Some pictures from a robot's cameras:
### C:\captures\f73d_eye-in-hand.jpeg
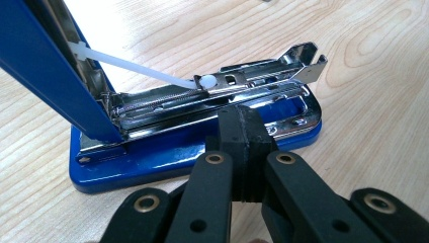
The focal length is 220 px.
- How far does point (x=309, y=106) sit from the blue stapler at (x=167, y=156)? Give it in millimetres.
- roughly 81 mm
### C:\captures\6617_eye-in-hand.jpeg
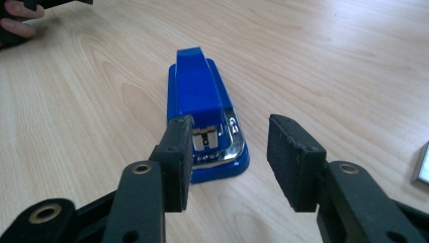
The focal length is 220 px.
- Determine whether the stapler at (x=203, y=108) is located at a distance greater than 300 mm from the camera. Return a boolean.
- False
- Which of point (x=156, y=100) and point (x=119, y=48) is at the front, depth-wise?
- Point (x=156, y=100), I think.
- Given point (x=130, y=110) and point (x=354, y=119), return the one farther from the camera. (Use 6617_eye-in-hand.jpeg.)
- Point (x=130, y=110), it's more distant.
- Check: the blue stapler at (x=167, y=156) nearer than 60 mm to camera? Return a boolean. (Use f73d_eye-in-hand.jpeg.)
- False
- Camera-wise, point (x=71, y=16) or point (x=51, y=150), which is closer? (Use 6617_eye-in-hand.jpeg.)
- point (x=51, y=150)
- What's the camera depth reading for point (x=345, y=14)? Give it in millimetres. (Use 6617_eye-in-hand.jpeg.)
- Point (x=345, y=14) sits about 302 mm away.
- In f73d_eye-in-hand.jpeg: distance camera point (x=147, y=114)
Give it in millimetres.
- Somewhere near 95 mm.
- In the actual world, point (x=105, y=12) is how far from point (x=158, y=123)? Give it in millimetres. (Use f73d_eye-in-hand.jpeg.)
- Best guess: 149 mm.
